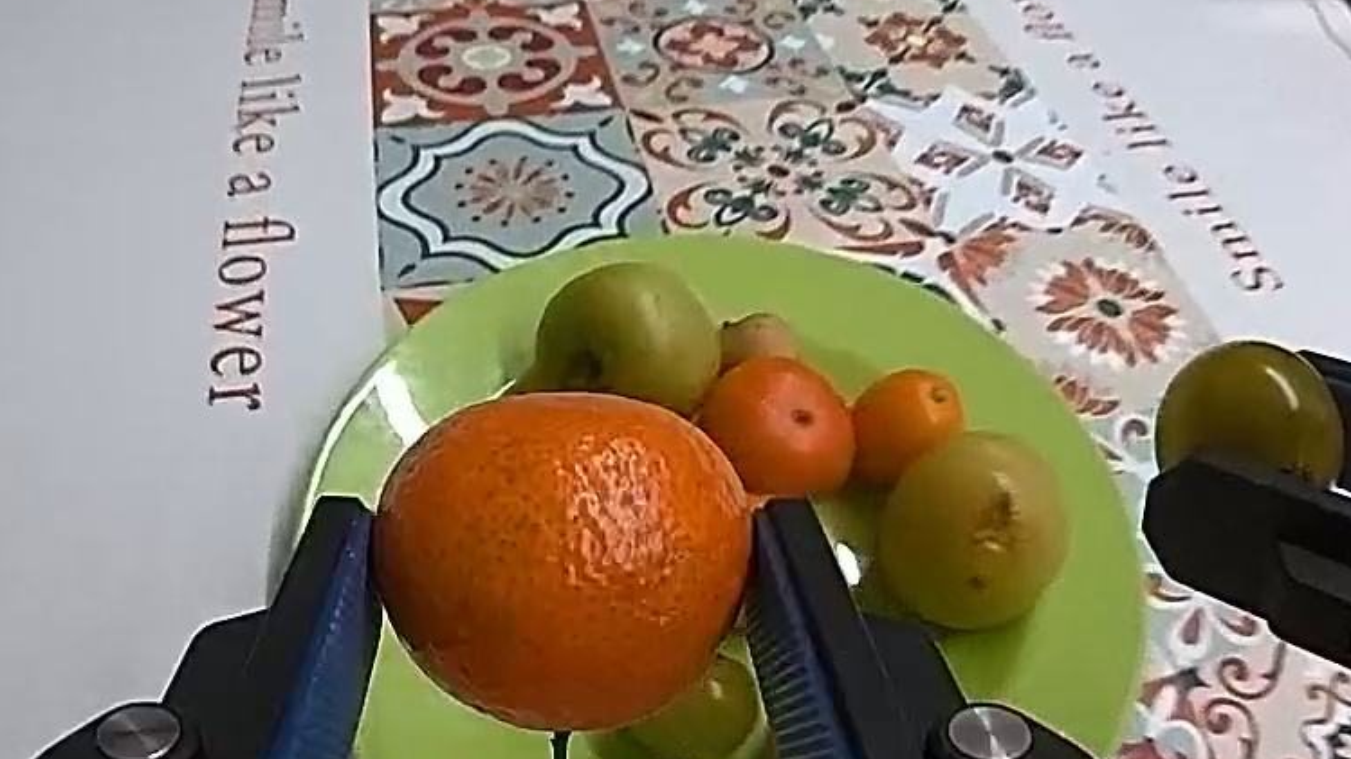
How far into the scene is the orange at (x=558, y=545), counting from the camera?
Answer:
That's 9.9 cm.
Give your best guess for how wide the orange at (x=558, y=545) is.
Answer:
About 3.7 cm.
